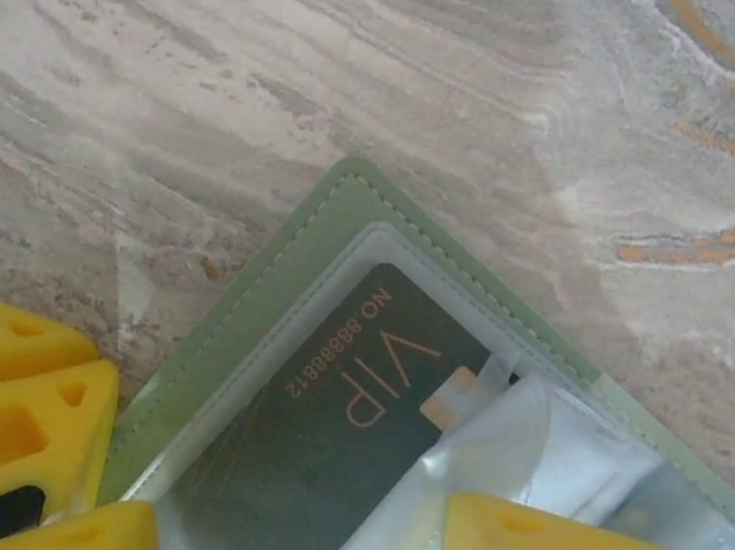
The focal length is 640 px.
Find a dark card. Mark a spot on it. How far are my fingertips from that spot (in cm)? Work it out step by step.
Where the fingertips would meet: at (301, 527), depth: about 9.3 cm
Dark card: at (309, 458), depth: about 11.5 cm
Ahead = object depth - fingertip depth = 11.5 - 9.3 = 2.2 cm
Right of the fingertips: about 0.2 cm
Down from the fingertips: about -0.4 cm
Total distance = sqrt(ahead^2 + right^2 + down^2) = sqrt(2.2^2 + 0.2^2 + (-0.4)^2) = 2.2 cm
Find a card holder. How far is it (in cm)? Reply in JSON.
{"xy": [507, 416], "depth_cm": 10.0}
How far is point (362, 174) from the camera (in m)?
0.115
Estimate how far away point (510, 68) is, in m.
0.109
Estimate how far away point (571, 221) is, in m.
0.109
